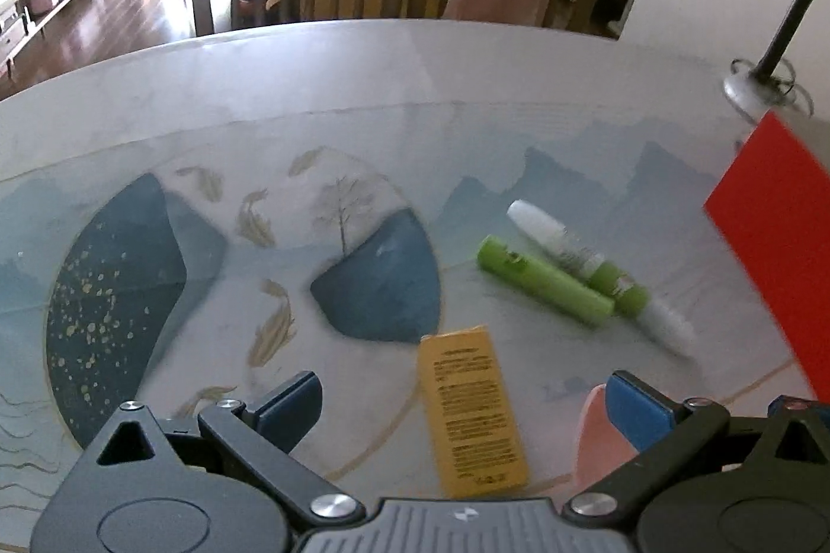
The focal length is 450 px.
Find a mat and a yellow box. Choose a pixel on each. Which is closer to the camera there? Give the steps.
Mat: pixel (126, 277), depth ≈ 19.5 cm
Yellow box: pixel (476, 408), depth ≈ 16.5 cm
Compare the depths: 16.5 < 19.5
Closer: yellow box
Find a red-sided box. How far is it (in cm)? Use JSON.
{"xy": [819, 266], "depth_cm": 22.4}
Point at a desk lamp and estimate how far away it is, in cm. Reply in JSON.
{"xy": [766, 76], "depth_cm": 49.6}
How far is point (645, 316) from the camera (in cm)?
23.1
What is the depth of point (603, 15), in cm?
284.1
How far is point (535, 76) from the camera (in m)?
0.398
